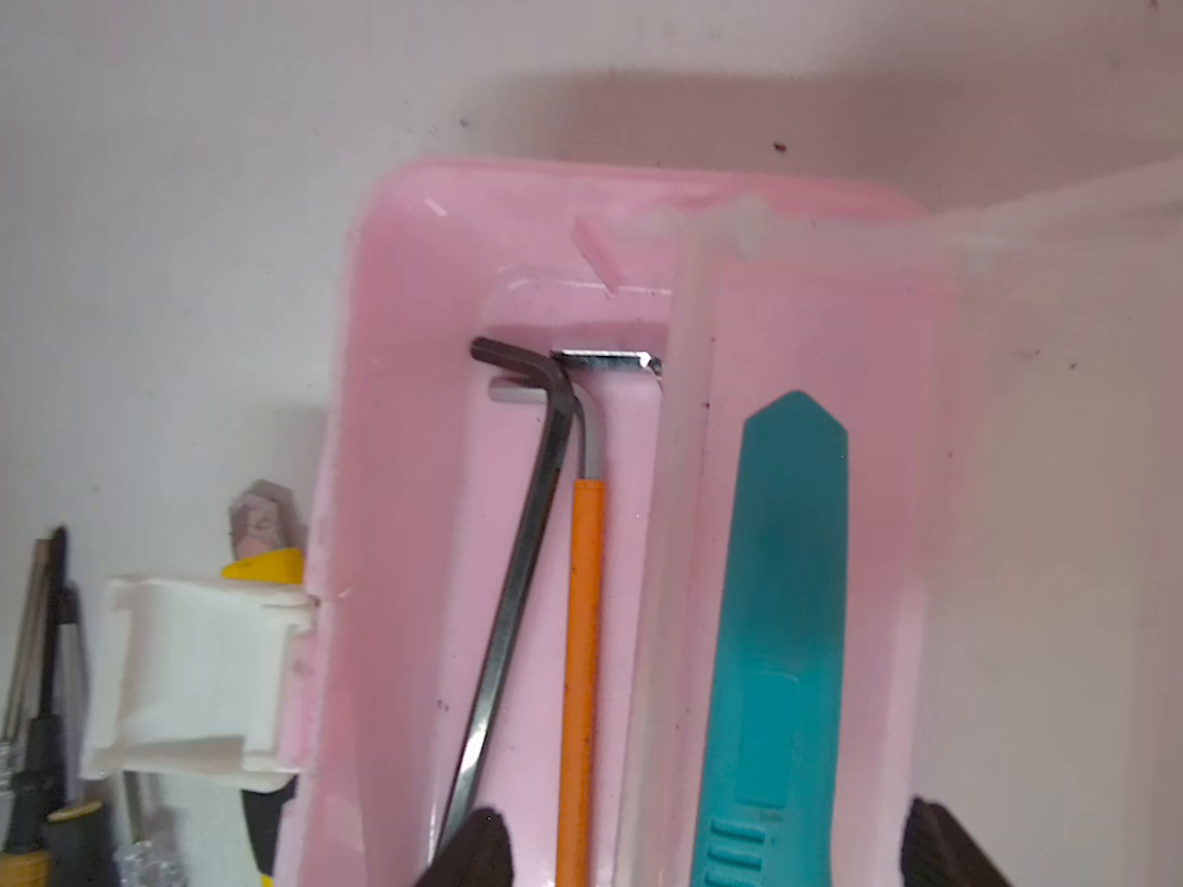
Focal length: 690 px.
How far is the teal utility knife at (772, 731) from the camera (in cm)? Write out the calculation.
True size ~ 2.8 cm
Endpoints: (707, 730), (837, 733)
Apparent size = sqrt((837 - 707)**2 + (733 - 730)**2) = 130 px
Distance = focal length * true size / apparent size = 690 * 2.8 / 130 = 14.9 cm
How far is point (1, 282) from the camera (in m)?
0.277
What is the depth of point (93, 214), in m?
0.273
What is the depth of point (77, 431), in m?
0.270
